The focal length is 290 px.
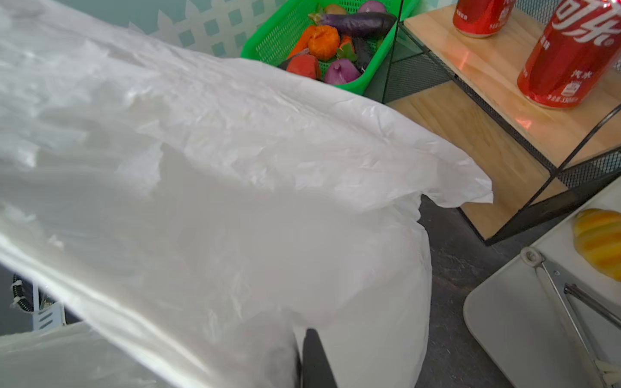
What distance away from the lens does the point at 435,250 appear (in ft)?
1.374

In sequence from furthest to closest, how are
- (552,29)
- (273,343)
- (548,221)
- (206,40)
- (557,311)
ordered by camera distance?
1. (206,40)
2. (548,221)
3. (557,311)
4. (552,29)
5. (273,343)

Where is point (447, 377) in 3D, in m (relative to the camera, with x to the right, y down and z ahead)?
(0.156, 0.196, 0.341)

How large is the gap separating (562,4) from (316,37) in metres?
0.443

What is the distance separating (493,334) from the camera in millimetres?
356

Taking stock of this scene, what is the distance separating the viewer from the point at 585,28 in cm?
24.7

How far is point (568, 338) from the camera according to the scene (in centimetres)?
33.5

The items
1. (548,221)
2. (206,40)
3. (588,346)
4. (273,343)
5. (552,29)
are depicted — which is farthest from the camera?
(206,40)

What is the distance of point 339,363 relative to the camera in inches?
6.43

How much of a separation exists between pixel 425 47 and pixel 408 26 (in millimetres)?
49

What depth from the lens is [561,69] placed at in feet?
0.909

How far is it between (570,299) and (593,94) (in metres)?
0.223

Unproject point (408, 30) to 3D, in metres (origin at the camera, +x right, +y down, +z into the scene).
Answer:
(0.143, -0.224, 0.423)

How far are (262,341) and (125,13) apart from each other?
2.103 ft

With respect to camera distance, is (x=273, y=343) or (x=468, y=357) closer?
(x=273, y=343)

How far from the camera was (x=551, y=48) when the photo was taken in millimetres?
276

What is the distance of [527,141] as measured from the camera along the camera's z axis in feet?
1.007

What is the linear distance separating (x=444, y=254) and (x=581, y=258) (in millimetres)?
168

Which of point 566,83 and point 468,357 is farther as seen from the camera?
point 468,357

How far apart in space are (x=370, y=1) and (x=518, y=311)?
62.4cm

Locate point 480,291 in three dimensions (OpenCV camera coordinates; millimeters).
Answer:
(216, 117, 380)

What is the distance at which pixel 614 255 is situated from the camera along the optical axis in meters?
0.362
